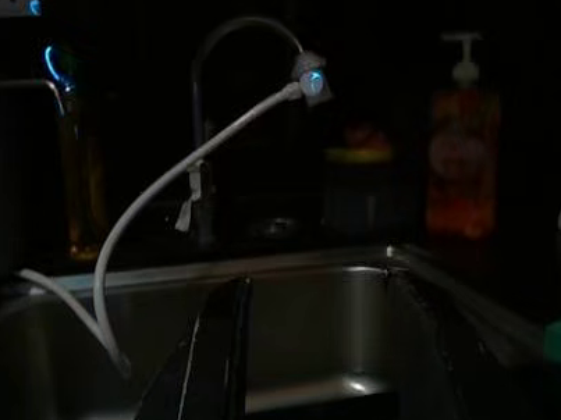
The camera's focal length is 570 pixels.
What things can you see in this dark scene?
I can see a metal sink, a curved tap with a white hose attached, an orange pump bottle and some dim items behind the sink.
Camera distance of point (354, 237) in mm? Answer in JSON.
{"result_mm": 845}
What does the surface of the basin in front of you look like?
It is smooth, plain metal with soft, shiny reflections.
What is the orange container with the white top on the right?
A pump bottle
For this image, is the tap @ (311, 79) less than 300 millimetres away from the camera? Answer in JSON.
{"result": false}
